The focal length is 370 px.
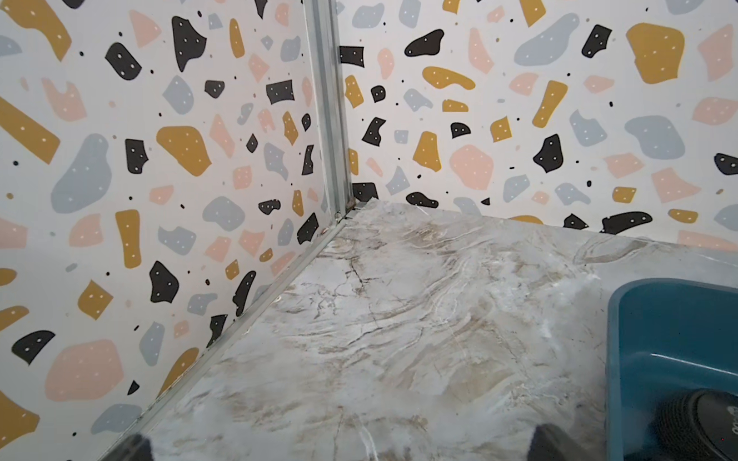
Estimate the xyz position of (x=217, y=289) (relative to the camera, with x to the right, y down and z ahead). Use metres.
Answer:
(-0.172, 0.063, 0.407)

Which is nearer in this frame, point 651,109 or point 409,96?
point 651,109

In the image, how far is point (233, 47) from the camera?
0.395 meters

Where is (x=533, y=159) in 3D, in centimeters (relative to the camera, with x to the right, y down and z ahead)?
(19.9, -8.0, 48.1)

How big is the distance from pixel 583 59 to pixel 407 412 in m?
0.381

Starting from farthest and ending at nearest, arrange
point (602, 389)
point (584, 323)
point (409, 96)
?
point (409, 96)
point (584, 323)
point (602, 389)

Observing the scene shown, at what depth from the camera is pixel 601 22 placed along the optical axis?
402 millimetres

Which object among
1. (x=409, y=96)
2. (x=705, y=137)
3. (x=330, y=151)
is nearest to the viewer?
(x=705, y=137)

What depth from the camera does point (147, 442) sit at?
8.7cm

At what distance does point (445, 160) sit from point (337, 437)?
36.7cm

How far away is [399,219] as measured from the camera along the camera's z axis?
52.8 cm

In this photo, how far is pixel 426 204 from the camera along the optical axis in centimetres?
56.8

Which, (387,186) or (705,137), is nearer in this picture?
(705,137)

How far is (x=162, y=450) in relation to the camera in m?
0.261

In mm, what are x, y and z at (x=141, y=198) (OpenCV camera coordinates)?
(-208, -28, 323)

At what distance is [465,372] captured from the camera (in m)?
0.310

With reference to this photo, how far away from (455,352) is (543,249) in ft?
0.626

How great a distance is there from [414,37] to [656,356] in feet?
1.282

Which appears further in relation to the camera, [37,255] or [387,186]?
[387,186]

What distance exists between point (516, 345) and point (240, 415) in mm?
236

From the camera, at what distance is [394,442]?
26.3 cm

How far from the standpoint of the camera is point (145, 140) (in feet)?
1.055
